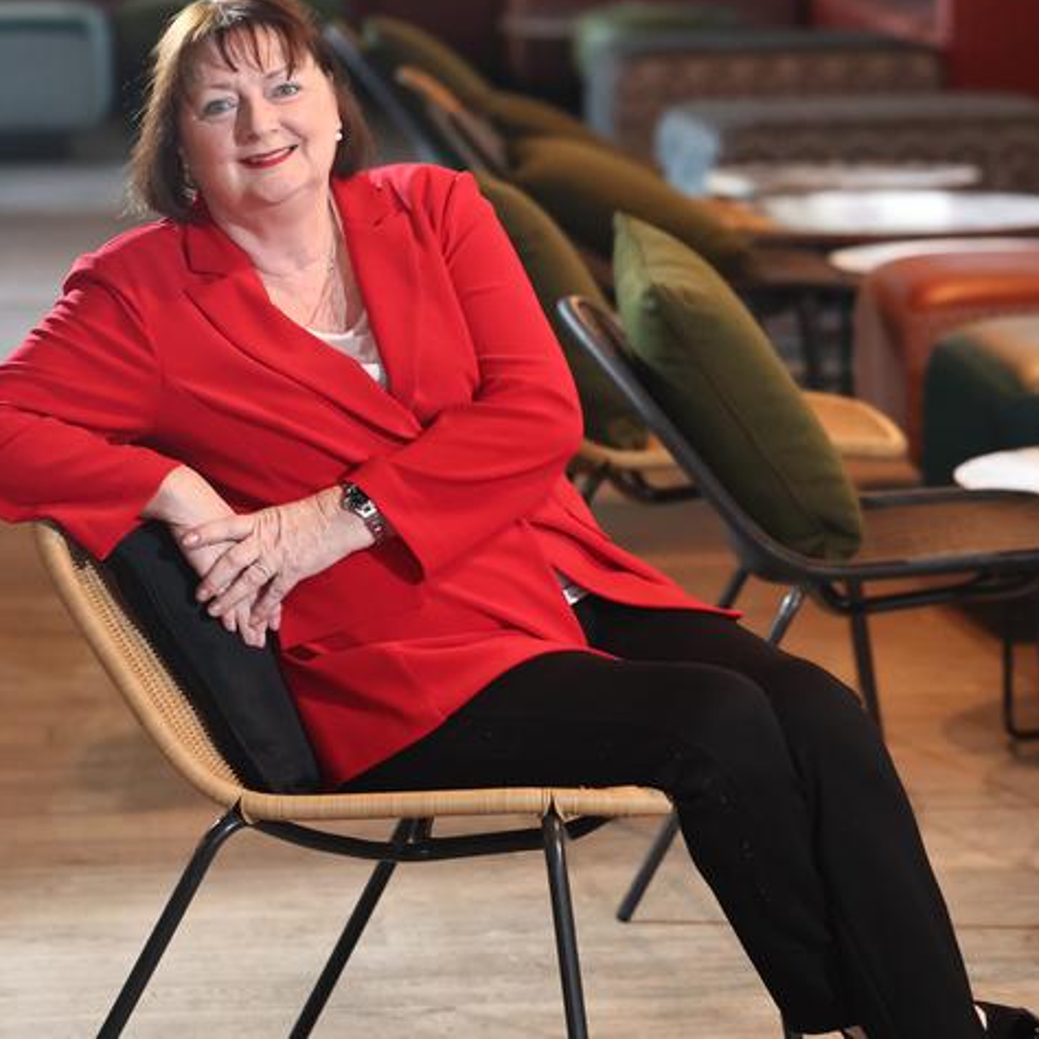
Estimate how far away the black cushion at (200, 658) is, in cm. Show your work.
Opposite edges: (135, 528), (313, 793)
Actual span ≈ 30.1 cm
Span in the image = √((313 − 135)² + (793 − 528)²) = 319 px
Focal length ≈ 3720 px
Depth = focal length × actual span / span in the image = 3720 × 30.1 / 319 = 351.0 cm
